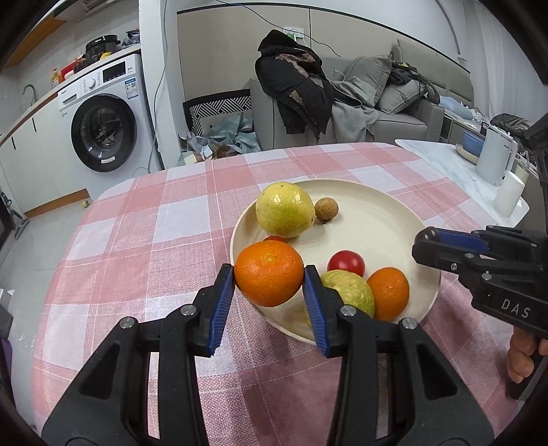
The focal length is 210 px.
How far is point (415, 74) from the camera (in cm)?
105.9
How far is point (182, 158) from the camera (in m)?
1.125
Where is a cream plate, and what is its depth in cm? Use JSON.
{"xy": [373, 225], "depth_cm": 21.6}
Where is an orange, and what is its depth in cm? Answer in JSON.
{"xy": [269, 270], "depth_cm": 10.4}
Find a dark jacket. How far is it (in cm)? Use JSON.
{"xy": [288, 68], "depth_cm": 80.3}
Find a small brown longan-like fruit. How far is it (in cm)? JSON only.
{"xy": [326, 208], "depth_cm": 21.5}
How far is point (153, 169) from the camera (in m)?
1.112
